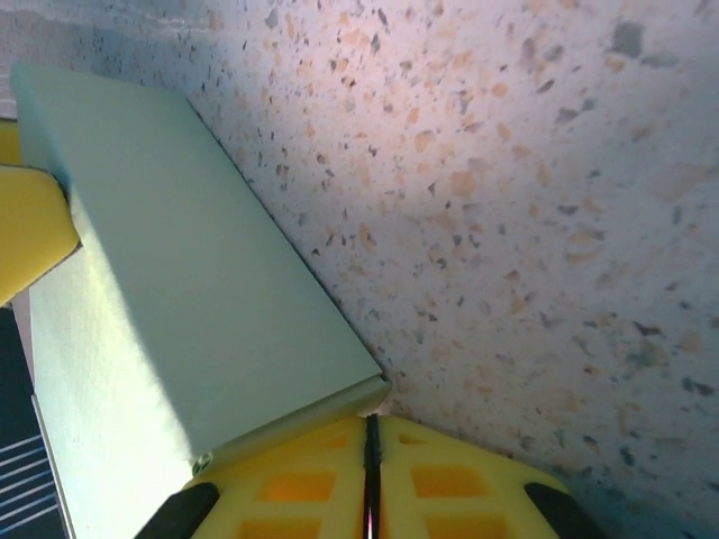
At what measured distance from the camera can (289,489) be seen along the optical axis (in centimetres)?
6.9

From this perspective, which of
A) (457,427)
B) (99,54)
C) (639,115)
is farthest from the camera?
(99,54)

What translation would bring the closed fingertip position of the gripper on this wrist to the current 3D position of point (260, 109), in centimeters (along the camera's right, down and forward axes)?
(-2.5, -7.3, 1.0)

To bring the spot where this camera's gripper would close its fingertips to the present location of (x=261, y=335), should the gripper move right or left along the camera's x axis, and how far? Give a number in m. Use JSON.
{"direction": "left", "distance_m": 0.020}

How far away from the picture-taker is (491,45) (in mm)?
61

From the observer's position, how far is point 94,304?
0.280ft

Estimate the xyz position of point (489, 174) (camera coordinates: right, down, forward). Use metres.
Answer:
(0.019, -0.015, 0.066)

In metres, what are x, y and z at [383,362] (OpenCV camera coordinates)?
(0.005, 0.018, 0.090)

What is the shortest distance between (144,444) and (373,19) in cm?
8.5

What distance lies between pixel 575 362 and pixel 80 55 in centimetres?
22.3

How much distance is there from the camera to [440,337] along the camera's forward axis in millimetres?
78

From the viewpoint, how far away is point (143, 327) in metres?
0.073

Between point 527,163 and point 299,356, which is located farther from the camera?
point 299,356

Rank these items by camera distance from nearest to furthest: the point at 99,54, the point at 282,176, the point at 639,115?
the point at 639,115, the point at 282,176, the point at 99,54

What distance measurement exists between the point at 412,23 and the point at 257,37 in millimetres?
44

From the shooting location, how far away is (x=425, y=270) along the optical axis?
0.078 metres

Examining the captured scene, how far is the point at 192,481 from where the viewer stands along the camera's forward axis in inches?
2.51

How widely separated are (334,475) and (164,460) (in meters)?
0.029

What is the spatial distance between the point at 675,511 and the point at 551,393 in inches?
0.79

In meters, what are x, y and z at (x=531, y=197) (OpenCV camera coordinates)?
(0.024, -0.011, 0.062)

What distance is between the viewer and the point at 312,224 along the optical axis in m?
0.097

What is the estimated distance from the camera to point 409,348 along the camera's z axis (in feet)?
0.276

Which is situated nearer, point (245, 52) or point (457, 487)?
point (457, 487)

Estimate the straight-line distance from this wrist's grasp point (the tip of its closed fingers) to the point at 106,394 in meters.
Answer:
0.057

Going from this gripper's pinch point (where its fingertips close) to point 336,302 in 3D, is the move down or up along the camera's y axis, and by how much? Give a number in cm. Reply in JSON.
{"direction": "up", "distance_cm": 2.8}

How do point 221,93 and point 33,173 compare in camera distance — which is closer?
point 33,173

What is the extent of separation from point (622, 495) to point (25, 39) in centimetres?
33.9
